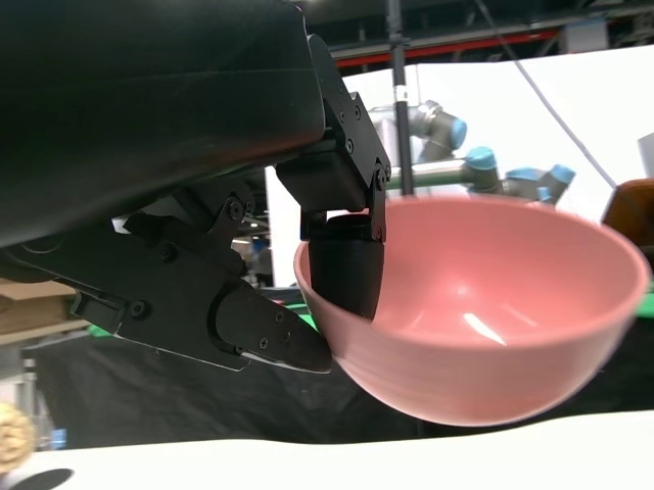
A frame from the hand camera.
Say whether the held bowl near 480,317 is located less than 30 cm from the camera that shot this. Yes.
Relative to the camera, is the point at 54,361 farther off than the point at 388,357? Yes.
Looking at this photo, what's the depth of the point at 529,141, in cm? I'd say 193.0 cm.
